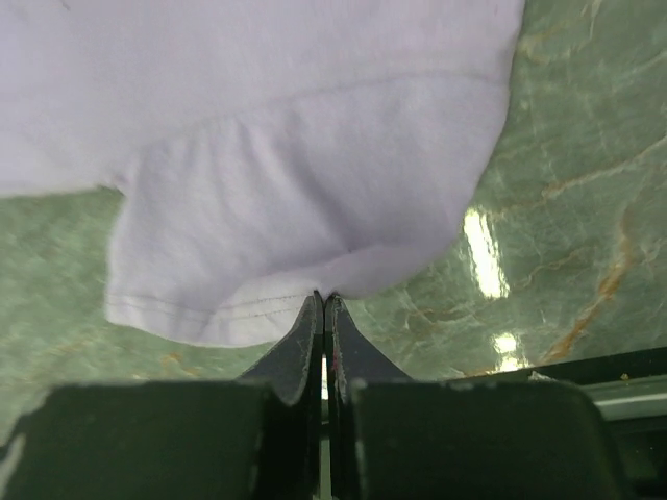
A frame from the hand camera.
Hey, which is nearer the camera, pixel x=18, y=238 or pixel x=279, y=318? pixel x=279, y=318
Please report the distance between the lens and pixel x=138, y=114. approx. 24.0 centimeters
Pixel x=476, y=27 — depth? approx. 19.7 centimeters
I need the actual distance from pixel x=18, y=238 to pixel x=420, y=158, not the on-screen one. approx. 26.5 centimeters
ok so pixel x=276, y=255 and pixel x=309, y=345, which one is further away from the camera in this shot pixel x=276, y=255
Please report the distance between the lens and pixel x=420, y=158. approx. 20.7 centimeters
